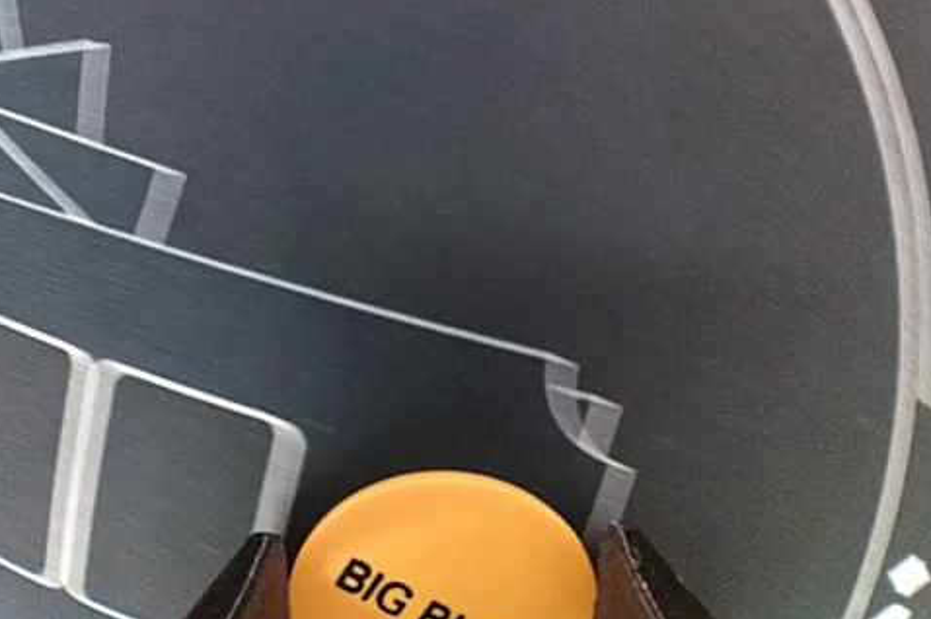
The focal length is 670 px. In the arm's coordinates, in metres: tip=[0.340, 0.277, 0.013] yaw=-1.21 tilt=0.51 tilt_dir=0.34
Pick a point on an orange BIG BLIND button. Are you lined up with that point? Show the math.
Orange BIG BLIND button: at (445, 586)
Spot straight below the gripper: (442, 567)
Error right in the image ~ 0.001 m
Error up in the image ~ -0.001 m
Image right, in the arm's axes = (cos(yaw), sin(yaw)) = (cos(-1.21), sin(-1.21)) = (0.353, -0.936)
Image up, in the arm's axes = (-sin(yaw), cos(yaw)) = (0.936, 0.353)
Move = error right * image right + error up * image up = 0.001 * (0.353, -0.936) + (-0.001) * (0.936, 0.353) = (-0.001, -0.001) m
Goal = tip + move = (0.340, 0.277) + (-0.001, -0.001) = (0.339, 0.276) m
Length of the move = sqrt((-0.001)**2 + (-0.001)**2) = 0.001 m
Lined up (within 0.02 m)? 0.001 < 0.02, so yes
